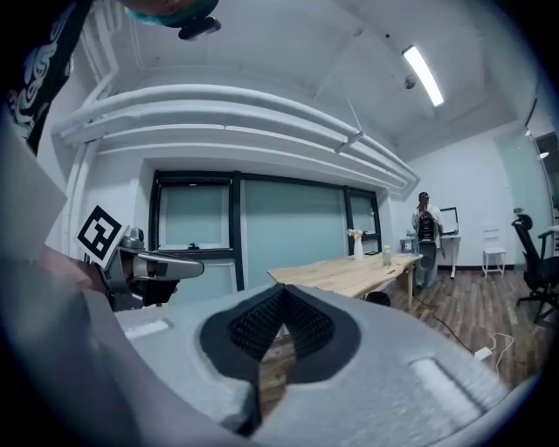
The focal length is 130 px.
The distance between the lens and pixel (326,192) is 2.015 meters.
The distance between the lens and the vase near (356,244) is 1.306 meters.
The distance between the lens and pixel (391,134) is 2.468 meters.
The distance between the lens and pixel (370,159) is 1.619 meters.
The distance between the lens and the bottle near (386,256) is 0.852 meters.
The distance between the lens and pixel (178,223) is 1.241 meters.
